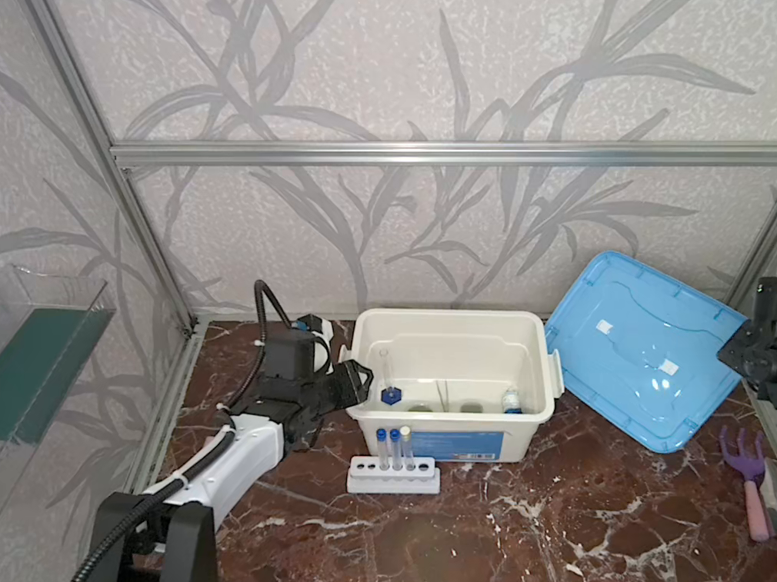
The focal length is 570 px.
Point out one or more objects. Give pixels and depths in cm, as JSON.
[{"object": "blue handled metal tweezers", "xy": [428, 555], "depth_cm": 90.8}]
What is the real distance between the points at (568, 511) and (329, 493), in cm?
41.1
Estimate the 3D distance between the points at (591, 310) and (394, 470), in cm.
45.6
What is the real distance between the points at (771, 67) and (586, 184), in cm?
32.3
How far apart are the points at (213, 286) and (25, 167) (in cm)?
44.8
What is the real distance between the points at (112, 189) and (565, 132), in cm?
79.6
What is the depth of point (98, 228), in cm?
97.8
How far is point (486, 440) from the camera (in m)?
0.93
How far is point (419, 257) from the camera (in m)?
1.17
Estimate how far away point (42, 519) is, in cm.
84.1
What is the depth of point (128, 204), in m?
1.02
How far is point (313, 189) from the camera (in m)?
1.05
